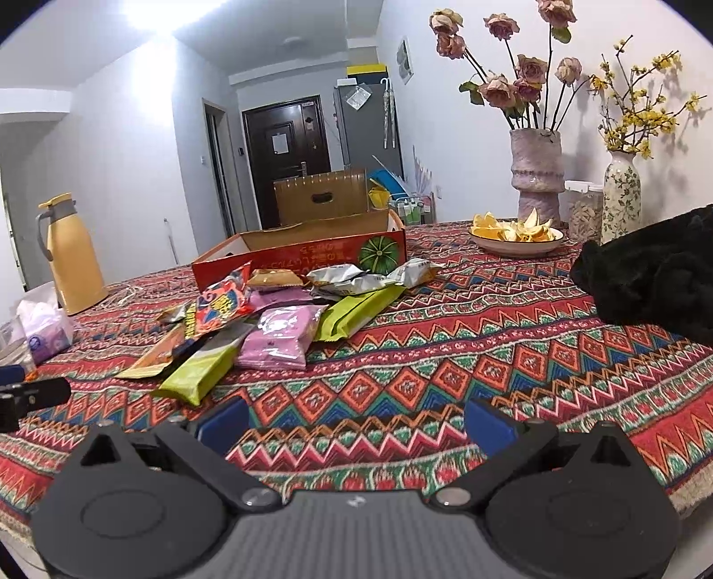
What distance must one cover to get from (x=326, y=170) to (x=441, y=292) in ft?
15.421

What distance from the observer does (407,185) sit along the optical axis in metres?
2.856

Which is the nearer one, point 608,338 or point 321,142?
point 608,338

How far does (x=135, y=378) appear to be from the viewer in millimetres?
308

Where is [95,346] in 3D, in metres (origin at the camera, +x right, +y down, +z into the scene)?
(-0.418, 0.040, 0.403)

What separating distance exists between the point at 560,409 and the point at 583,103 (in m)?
0.725

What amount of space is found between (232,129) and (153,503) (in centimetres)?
484.7

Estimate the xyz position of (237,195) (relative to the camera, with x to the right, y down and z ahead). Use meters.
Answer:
(-1.611, -1.680, 3.994)

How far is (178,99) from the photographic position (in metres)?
2.237

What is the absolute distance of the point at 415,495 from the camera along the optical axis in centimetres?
5.6

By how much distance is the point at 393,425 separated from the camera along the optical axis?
216 mm

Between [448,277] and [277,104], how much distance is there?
4.905 m

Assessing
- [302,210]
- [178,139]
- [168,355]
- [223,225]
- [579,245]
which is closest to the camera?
[168,355]

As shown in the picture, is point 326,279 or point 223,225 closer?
point 326,279

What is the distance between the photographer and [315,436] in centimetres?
21.5

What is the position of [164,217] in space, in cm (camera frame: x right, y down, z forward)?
(-177.7, -95.4, 255.8)

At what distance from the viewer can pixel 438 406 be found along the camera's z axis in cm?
22.6

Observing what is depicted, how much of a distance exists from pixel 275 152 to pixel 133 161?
2.443 meters

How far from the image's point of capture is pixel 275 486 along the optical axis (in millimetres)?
178

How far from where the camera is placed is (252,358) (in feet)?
0.980

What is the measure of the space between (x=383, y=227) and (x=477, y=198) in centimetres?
91.4

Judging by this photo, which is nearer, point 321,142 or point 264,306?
point 264,306

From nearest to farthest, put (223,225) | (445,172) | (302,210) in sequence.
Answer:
(302,210), (445,172), (223,225)
